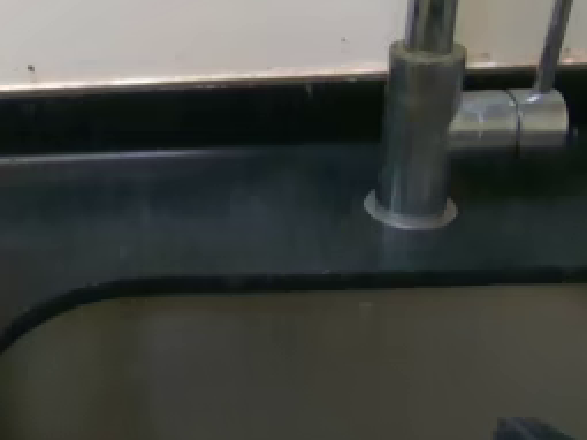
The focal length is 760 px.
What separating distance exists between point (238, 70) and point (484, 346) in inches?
8.60

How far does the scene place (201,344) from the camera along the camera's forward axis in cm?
39.8

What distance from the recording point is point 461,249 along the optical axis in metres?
0.419

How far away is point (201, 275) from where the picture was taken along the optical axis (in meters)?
0.387

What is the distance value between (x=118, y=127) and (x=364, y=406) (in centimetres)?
22.5

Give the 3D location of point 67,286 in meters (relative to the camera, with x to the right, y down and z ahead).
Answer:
(-0.115, 0.035, 0.374)

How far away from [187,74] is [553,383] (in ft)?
0.892

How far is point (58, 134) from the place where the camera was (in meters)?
0.479

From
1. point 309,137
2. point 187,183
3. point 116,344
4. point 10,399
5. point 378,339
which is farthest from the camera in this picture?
point 309,137

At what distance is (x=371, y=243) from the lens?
0.420 m

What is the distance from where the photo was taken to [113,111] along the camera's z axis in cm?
47.8

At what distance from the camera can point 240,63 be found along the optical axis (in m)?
0.489

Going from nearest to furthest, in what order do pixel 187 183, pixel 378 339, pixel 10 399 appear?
pixel 10 399 → pixel 378 339 → pixel 187 183

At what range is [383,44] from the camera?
1.639 ft

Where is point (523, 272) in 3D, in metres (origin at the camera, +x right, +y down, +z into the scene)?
(0.110, 0.025, 0.411)

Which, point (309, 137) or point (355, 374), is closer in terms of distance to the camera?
point (355, 374)

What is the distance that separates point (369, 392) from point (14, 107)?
0.275 m

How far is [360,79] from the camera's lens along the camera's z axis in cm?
49.6

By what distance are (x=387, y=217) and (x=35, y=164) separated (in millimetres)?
225

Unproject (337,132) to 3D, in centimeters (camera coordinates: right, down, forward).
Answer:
(2.6, -5.7, 50.7)

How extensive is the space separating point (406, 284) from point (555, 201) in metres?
0.118

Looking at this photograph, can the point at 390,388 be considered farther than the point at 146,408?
Yes
